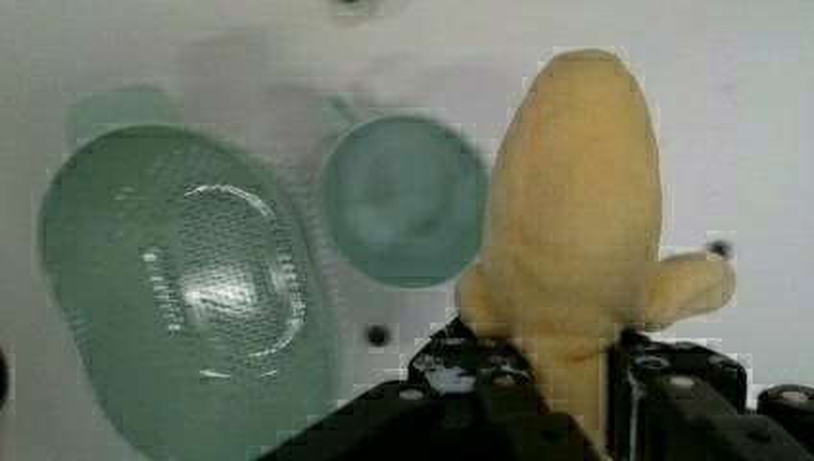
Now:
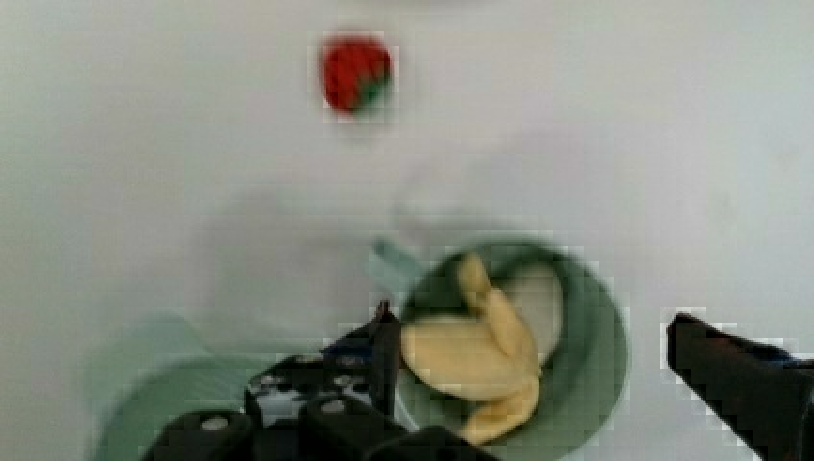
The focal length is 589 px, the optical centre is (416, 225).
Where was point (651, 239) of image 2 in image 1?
hidden
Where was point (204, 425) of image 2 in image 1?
on the gripper
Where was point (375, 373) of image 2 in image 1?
on the gripper
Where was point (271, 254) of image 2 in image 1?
[348, 301]
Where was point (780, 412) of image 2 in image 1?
on the gripper
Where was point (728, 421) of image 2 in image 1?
on the gripper
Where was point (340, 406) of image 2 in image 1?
on the gripper
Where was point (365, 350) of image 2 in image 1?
on the gripper
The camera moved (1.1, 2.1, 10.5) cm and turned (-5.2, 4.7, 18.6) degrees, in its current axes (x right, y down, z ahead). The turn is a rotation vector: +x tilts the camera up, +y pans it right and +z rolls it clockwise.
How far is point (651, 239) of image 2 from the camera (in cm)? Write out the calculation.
Match in image 1: hidden, so can't triangulate
Estimated depth ≈ 35.9 cm
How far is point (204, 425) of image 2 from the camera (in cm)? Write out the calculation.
Match in image 1: it moves with the camera, so can't triangulate
Estimated depth ≈ 9.4 cm
